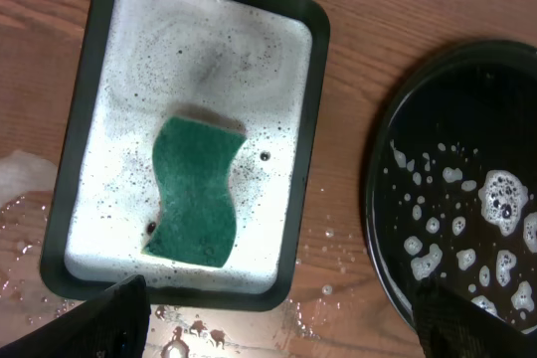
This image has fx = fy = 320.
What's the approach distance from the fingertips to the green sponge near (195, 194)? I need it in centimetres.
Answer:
approximately 15.6 centimetres
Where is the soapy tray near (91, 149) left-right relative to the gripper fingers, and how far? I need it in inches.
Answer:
left by 6.0 inches
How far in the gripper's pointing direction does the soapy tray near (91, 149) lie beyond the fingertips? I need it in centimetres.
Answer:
approximately 17.0 centimetres
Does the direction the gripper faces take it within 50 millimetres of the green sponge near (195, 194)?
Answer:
no
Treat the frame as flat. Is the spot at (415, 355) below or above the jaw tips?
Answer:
below
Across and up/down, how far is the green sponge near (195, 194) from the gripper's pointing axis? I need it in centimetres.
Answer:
left by 6.8 centimetres and down by 5.2 centimetres
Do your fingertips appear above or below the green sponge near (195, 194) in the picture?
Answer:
below
